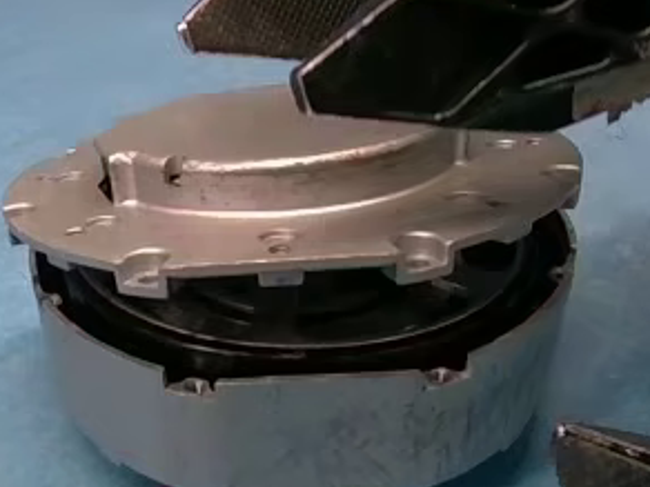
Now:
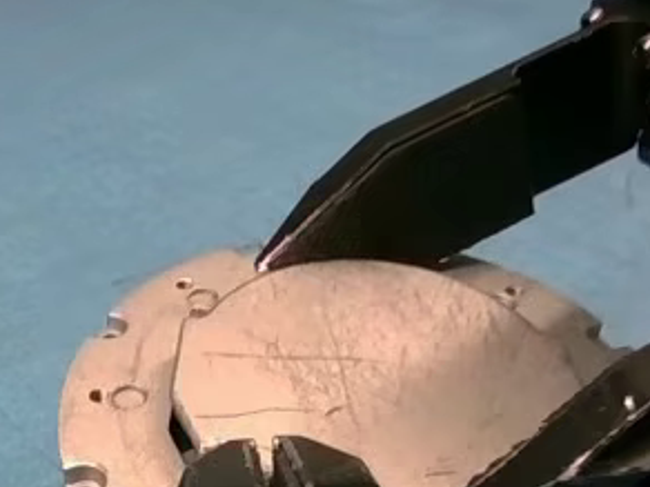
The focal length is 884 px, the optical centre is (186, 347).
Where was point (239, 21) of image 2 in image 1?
out of view
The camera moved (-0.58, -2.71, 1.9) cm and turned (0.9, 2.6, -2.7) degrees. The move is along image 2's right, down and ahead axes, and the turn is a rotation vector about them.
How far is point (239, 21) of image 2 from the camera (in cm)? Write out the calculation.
Same point in image 1: out of view, so can't triangulate
Estimated depth: about 37.4 cm
